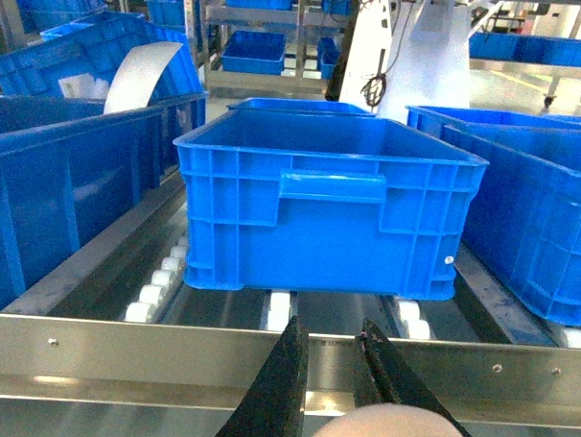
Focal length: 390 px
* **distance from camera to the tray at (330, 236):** 41.2cm
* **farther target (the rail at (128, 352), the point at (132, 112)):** The point at (132, 112)
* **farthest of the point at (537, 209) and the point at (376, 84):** The point at (376, 84)
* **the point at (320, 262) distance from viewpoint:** 42.6cm
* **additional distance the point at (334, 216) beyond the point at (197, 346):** 5.3cm
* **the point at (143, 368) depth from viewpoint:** 36.1cm
